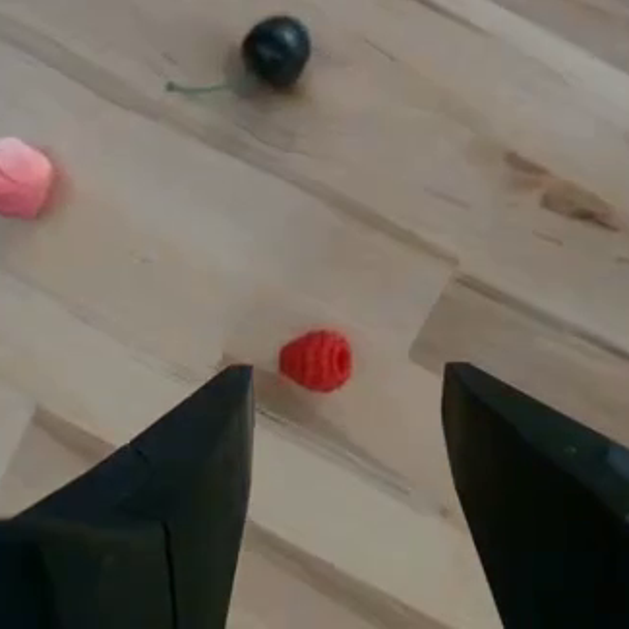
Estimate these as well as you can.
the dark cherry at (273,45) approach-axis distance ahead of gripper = 0.14 m.
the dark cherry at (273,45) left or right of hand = Left.
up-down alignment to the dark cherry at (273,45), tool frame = 0.06 m up.
